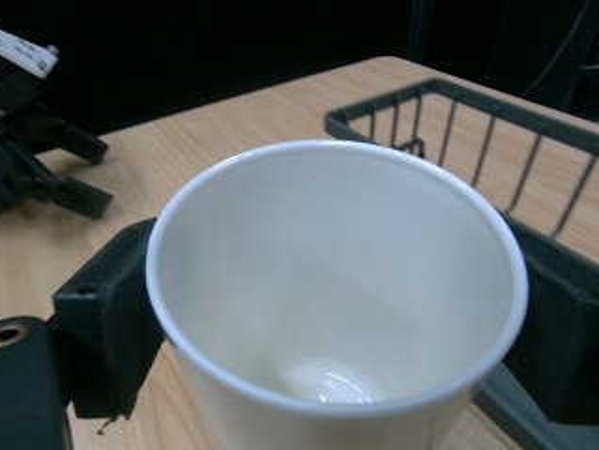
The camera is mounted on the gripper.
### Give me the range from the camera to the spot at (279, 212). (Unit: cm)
Maybe 10.9 cm.

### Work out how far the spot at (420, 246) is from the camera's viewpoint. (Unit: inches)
Around 4.0 in.

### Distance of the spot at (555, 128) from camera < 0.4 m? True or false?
true

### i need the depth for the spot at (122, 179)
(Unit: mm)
I'd estimate 366 mm.

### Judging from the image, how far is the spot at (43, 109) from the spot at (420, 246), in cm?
I get 37.0 cm.

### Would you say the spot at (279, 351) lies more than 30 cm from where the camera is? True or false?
false

